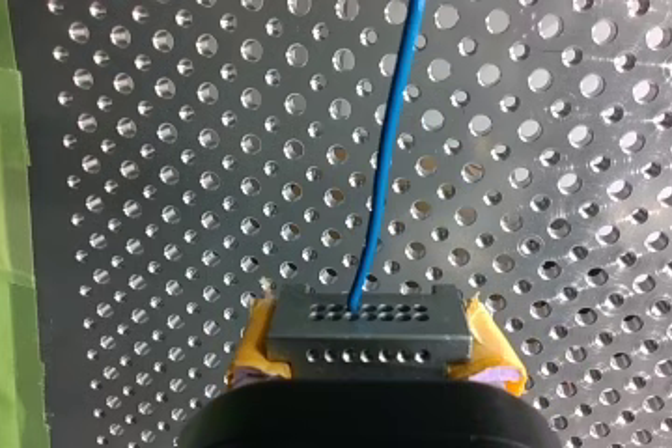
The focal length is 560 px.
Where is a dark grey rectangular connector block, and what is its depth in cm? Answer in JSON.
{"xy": [394, 340], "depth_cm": 11.2}
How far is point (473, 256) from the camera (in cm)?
25.6
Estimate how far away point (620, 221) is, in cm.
24.0
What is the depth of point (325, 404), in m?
0.077
